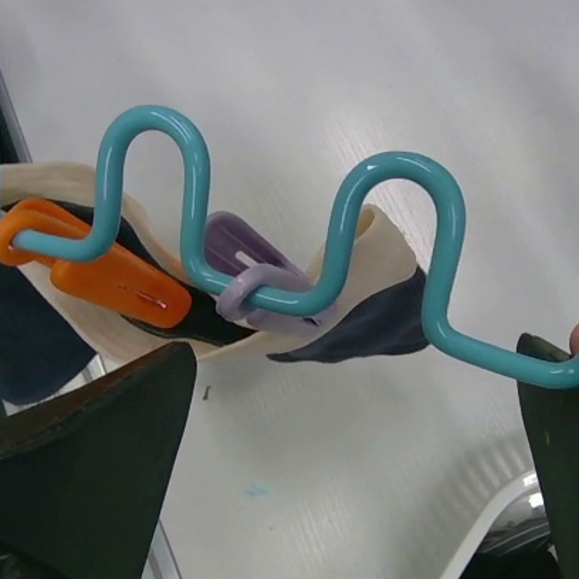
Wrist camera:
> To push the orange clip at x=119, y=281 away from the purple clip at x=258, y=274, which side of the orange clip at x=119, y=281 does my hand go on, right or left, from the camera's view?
right
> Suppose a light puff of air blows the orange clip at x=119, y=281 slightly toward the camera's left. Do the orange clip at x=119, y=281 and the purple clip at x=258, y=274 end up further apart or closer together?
further apart
